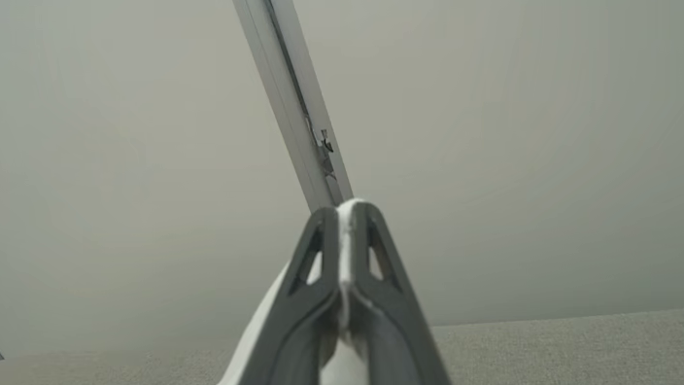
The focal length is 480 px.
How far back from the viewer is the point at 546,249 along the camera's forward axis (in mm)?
648

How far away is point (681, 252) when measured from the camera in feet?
1.967

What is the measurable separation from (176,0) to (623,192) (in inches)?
24.30

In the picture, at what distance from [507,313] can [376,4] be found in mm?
469

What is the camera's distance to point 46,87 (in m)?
0.729

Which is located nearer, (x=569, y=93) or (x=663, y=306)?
(x=569, y=93)

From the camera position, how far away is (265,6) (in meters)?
0.596

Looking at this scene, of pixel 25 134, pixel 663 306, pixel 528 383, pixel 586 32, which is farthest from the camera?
pixel 25 134

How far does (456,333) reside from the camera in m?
0.450

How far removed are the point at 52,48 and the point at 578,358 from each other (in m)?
0.770

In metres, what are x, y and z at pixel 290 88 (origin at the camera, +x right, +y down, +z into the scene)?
(-0.069, -0.140, 0.637)

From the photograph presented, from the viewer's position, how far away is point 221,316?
0.872m

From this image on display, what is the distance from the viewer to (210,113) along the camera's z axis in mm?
680

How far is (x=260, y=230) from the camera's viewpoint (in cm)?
75.7

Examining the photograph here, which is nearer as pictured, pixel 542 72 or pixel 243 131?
pixel 542 72

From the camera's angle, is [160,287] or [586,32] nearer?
[586,32]

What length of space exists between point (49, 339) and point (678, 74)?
3.948 feet

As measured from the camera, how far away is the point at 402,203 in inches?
26.58

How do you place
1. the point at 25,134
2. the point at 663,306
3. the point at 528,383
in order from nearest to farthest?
1. the point at 528,383
2. the point at 663,306
3. the point at 25,134

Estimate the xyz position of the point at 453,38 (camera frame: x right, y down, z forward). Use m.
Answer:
(0.131, -0.181, 0.550)

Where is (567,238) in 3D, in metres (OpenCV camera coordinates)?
(0.293, 0.059, 0.633)

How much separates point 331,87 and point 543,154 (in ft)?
0.913

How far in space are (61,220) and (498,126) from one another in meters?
0.760
